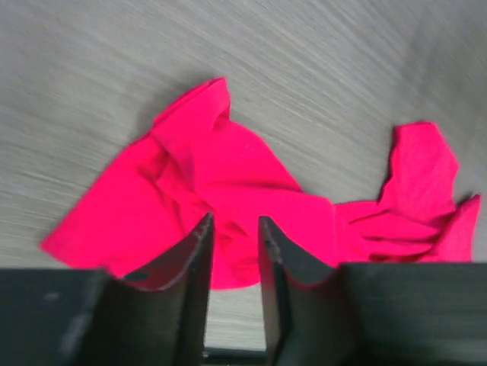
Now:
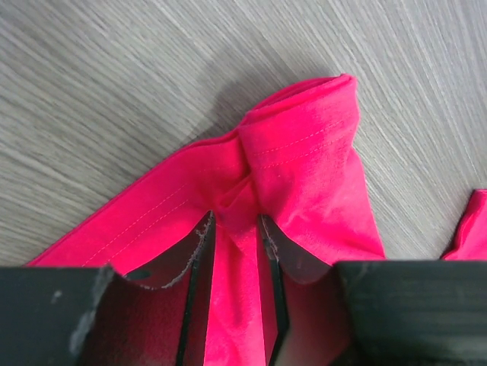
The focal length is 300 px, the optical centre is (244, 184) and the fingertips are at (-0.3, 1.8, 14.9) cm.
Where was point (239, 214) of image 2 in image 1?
[169, 180]
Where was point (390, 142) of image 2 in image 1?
[288, 108]
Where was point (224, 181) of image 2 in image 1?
[154, 164]
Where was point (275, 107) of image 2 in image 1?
[167, 112]
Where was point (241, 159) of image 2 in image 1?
[160, 148]
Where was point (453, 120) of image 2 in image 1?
[346, 78]
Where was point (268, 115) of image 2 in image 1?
[165, 118]
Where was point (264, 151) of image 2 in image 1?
[172, 140]
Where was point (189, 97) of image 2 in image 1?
[118, 119]
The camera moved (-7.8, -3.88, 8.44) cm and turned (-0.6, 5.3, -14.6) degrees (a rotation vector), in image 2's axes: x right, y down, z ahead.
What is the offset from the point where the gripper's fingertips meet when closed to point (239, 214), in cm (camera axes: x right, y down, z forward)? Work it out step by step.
Match in image 1: (169, 180)
Lens distortion: small
Without the rotation = (169, 180) rotated by (0.6, -5.3, 14.6) degrees = (143, 154)
Shift in x = 143 - 239 = -96 px
Pixels from centre = 143 - 244 = -101 px
Depth = (focal length * move right - pixels from centre * move ahead) / shift = (300 * (-7.8) - (-101) * 8.44) / (-96) = (-2340 - (-852.44)) / (-96) = -1487.56 / (-96) = 15.5 cm
Right of the camera = (x - centre x) * depth / focal length = (239 - 244) * 15.5 / 300 = -0.3 cm
Down from the camera = (y - centre y) * depth / focal length = (214 - 184) * 15.5 / 300 = 1.6 cm
Offset = (right, down, depth) - fingertips = (-0.3, 1.6, 15.5) - (-0.3, 1.8, 14.9) = (0.0, -0.2, 0.6) cm
Between the fingers? maybe
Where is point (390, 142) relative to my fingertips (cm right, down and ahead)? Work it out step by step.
Match in image 1: (288, 108)
Lens distortion: small
Without the rotation = (288, 108) rotated by (0.6, -5.3, 14.6) degrees = (278, 116)
Shift in x = 278 - 390 = -112 px
Pixels from centre = 278 - 244 = 34 px
Depth = (focal length * move right - pixels from centre * move ahead) / shift = (300 * (-7.8) - 34 * 8.44) / (-112) = (-2340 - 286.96) / (-112) = -2626.96 / (-112) = 23.5 cm
Right of the camera ~ 11.6 cm
Down from the camera ~ -3.4 cm
Offset = (right, down, depth) - fingertips = (11.6, -3.4, 23.5) - (-0.3, 1.8, 14.9) = (11.9, -5.2, 8.6) cm
Between the fingers? no
